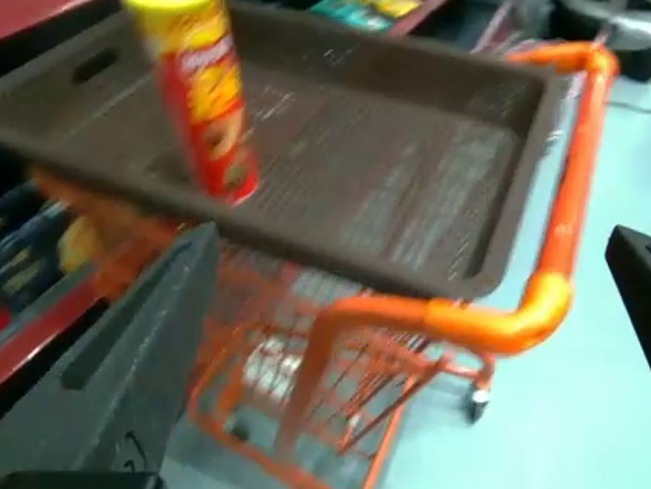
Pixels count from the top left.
Operator: Which one is more distant from the lens: the tray can at <198, 90> or the surface at <415, 50>? Reply in plain English.
Robot: In terms of distance to the camera, between the tray can at <198, 90> and the surface at <415, 50> the larger belongs to the surface at <415, 50>.
Operator: Estimate depth: the surface at <260, 48>. Reply in plain English.
Robot: The surface at <260, 48> has a depth from the camera of 655 mm.
Operator: Does the surface at <494, 170> lie farther from the camera than the surface at <478, 480>?
Robot: No.
Operator: From where the camera is, is the surface at <418, 126> the more distant one compared to the surface at <62, 251>?
Robot: No.
Operator: How far from the surface at <494, 129> is the tray can at <198, 90>? Reply in plain English.
Robot: In the real scene, the tray can at <198, 90> and the surface at <494, 129> are separated by 336 mm, point to point.
